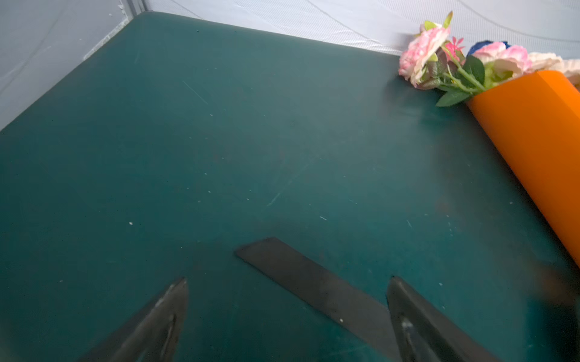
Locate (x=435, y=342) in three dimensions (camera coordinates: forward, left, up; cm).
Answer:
(6.6, -4.8, -5.1)

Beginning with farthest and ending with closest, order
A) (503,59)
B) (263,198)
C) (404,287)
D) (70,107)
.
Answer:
(503,59) → (70,107) → (263,198) → (404,287)

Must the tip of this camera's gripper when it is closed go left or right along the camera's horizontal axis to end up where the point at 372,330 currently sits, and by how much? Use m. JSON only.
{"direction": "right", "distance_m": 0.055}

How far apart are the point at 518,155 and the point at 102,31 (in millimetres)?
552

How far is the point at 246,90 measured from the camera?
251mm

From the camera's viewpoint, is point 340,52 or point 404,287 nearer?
point 404,287

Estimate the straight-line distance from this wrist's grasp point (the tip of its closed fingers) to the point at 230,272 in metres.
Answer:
0.059

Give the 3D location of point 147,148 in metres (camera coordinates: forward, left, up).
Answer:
(0.185, 0.127, 0.023)

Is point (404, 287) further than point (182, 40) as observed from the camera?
No

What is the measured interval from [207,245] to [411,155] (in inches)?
8.73

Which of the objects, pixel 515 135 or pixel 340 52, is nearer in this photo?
pixel 515 135

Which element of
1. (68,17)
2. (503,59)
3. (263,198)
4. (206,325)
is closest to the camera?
(206,325)

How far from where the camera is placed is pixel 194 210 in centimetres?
15.8

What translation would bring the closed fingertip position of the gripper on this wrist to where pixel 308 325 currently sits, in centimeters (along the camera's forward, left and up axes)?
(3.3, -1.4, -3.6)

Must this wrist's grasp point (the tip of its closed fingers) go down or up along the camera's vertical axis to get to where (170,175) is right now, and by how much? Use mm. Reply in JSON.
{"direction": "up", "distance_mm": 51}

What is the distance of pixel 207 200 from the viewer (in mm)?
164

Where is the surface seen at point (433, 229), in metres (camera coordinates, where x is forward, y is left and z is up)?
(0.177, -0.127, -0.044)

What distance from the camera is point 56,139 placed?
0.582 ft

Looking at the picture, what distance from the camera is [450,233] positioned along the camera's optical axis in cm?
17.8

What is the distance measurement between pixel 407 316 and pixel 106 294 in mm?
162

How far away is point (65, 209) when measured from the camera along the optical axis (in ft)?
0.479

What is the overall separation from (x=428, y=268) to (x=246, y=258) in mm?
139

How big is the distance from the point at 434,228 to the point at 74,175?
0.302m

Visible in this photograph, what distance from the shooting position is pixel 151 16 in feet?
1.078

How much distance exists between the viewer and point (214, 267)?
0.138 m

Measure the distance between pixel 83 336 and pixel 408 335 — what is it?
0.538 ft

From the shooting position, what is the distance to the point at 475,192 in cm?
20.9
